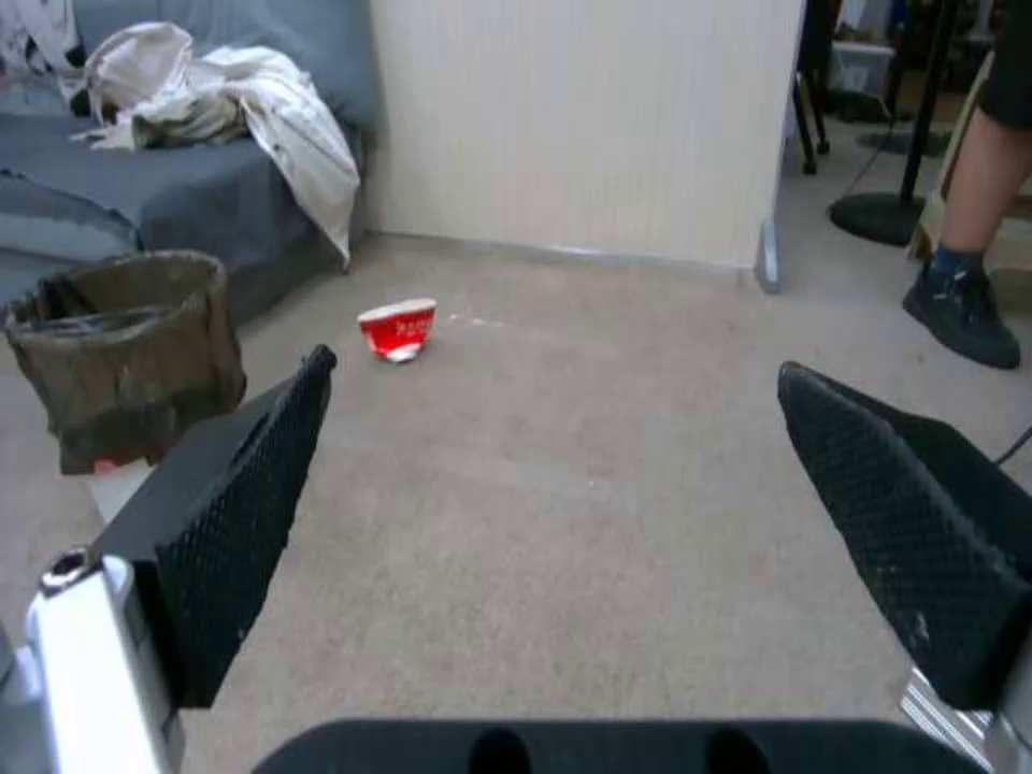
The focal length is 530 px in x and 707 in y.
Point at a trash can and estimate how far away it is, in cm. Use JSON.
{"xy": [127, 349], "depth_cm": 59.8}
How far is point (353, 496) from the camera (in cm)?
77.7
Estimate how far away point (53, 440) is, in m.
0.888
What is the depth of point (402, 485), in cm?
79.3
